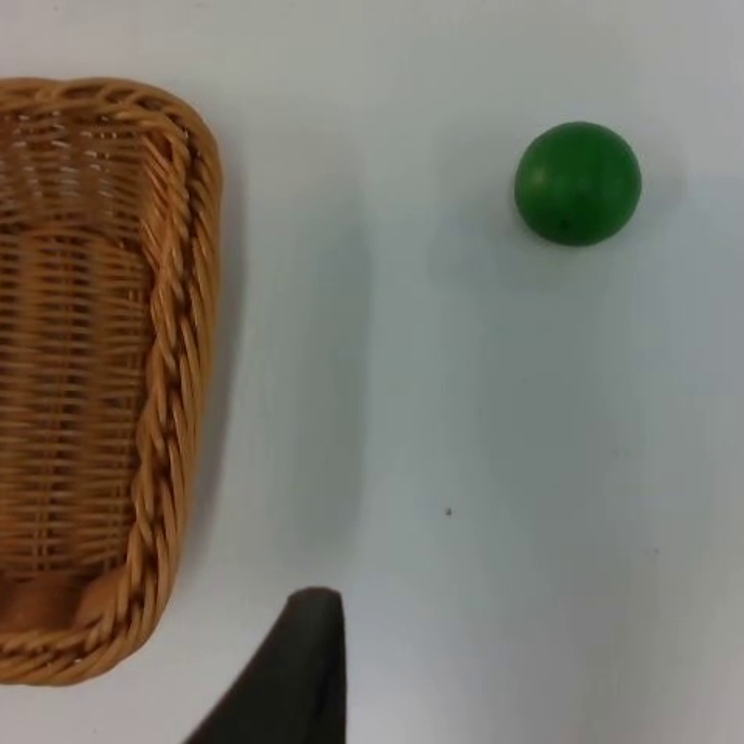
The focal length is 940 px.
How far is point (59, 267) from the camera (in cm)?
35.3
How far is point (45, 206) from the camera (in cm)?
35.2
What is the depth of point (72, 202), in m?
0.35
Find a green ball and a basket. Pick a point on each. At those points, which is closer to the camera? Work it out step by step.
Green ball: at (575, 183), depth ≈ 33.1 cm
Basket: at (179, 388), depth ≈ 29.2 cm
Comparison: 29.2 < 33.1
Closer to the camera: basket
